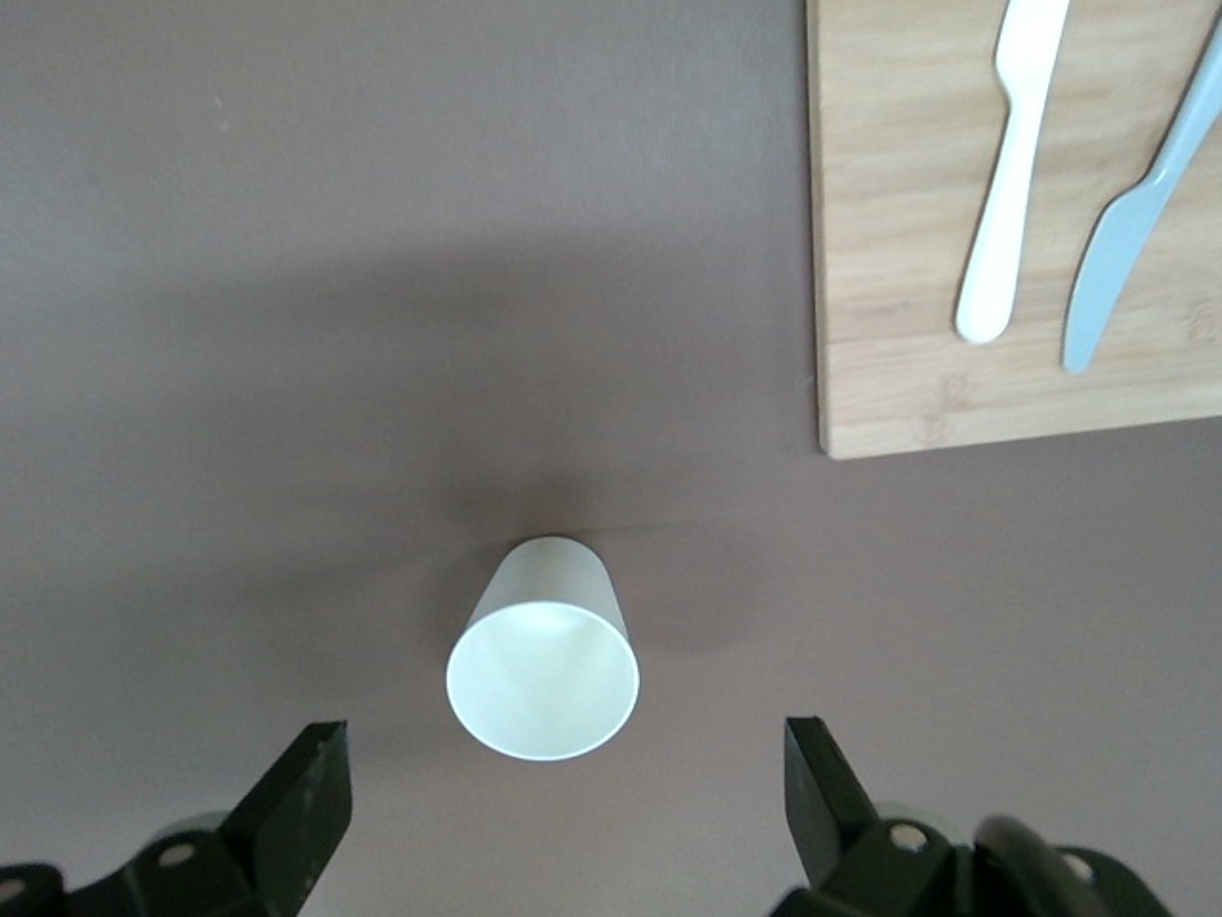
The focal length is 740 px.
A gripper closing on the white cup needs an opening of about 3 in.
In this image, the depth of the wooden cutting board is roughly 11 in.
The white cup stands 3 in high.
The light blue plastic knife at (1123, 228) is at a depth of 12 in.
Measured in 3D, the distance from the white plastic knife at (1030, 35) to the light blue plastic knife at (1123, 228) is 3 in.
